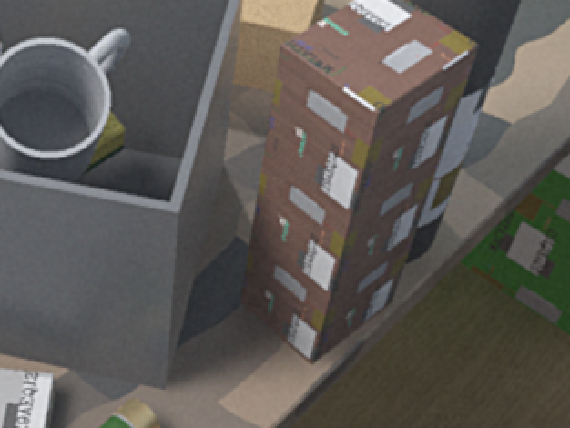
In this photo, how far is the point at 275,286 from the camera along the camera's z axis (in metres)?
0.691

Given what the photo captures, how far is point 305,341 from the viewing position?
69.9cm

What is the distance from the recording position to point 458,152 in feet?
2.301

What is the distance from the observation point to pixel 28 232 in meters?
0.585

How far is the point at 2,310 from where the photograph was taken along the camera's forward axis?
0.645m

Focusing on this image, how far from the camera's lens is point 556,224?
1712 mm
